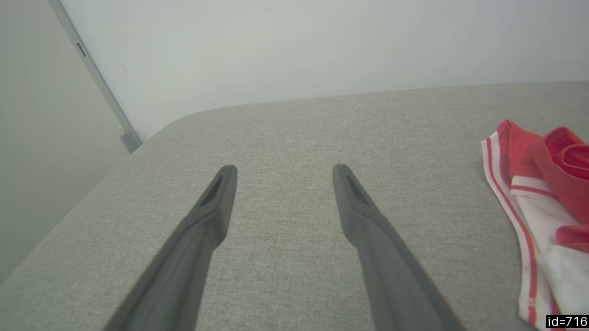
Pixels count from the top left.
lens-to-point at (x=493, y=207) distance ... 0.20 m
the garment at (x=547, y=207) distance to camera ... 0.18 m
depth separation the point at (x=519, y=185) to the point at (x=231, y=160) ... 0.13 m
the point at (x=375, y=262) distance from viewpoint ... 0.07 m
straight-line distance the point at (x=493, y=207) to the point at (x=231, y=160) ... 0.28 m
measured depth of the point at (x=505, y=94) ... 0.34 m
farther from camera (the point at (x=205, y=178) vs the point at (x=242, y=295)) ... the point at (x=205, y=178)
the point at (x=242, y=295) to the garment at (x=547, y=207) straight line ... 0.25 m
